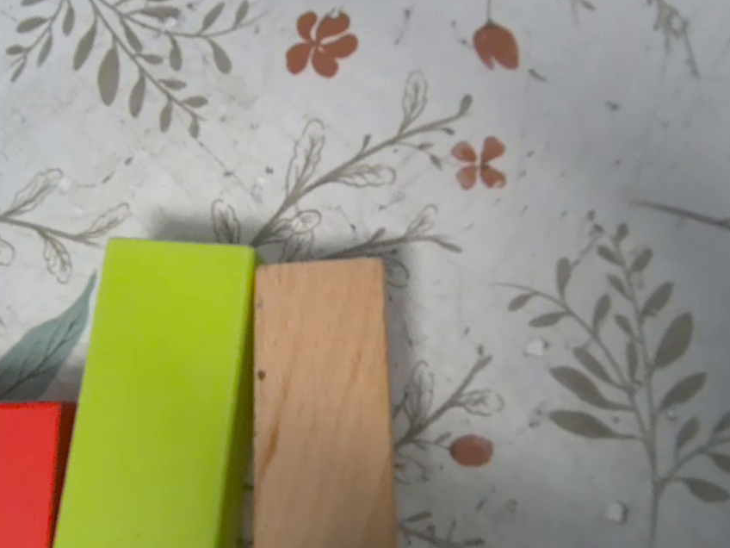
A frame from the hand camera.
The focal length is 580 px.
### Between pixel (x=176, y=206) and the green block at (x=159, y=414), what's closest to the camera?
The green block at (x=159, y=414), by the look of it.

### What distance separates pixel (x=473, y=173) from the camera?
About 123 mm.

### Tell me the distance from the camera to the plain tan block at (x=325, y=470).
It's 94 mm away.

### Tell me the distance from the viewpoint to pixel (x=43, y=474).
98 mm or so.

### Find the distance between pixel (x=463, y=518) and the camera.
Looks like 104 mm.

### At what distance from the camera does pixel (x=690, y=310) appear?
The depth is 112 mm.

